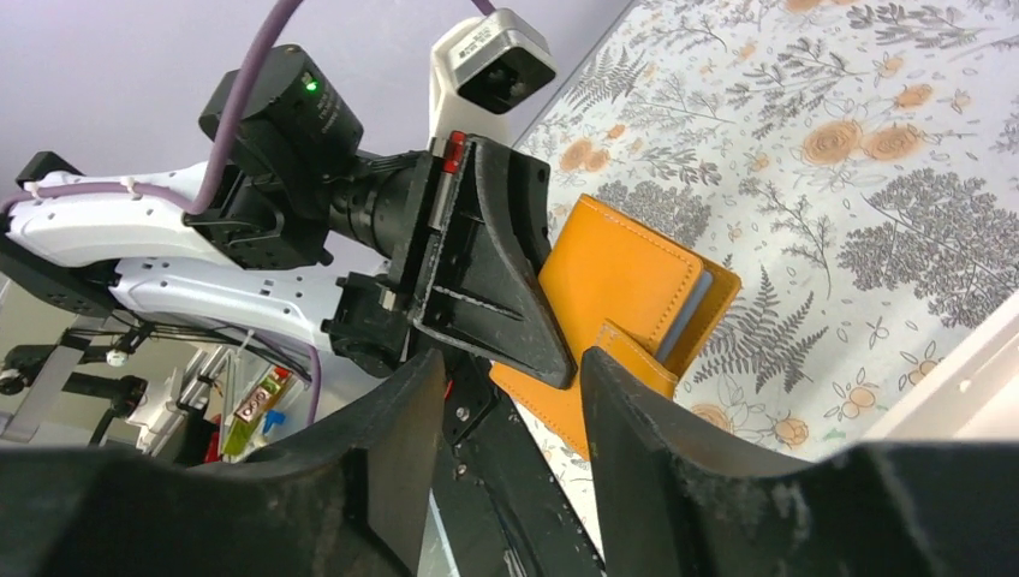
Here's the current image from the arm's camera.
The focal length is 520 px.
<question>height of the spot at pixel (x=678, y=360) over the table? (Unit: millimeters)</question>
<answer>151 millimeters</answer>
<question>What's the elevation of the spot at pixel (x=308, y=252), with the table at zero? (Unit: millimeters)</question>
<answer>238 millimeters</answer>
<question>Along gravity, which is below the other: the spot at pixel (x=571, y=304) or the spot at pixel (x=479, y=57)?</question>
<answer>the spot at pixel (x=571, y=304)</answer>
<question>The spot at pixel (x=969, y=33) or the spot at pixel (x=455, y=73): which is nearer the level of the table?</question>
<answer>the spot at pixel (x=969, y=33)</answer>
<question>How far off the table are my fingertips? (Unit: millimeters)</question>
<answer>245 millimeters</answer>
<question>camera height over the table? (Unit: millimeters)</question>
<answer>343 millimeters</answer>
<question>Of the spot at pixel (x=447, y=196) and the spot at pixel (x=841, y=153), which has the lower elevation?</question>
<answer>the spot at pixel (x=841, y=153)</answer>
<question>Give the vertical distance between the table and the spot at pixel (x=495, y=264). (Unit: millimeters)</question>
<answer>201 millimeters</answer>
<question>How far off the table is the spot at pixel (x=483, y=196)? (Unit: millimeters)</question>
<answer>224 millimeters</answer>
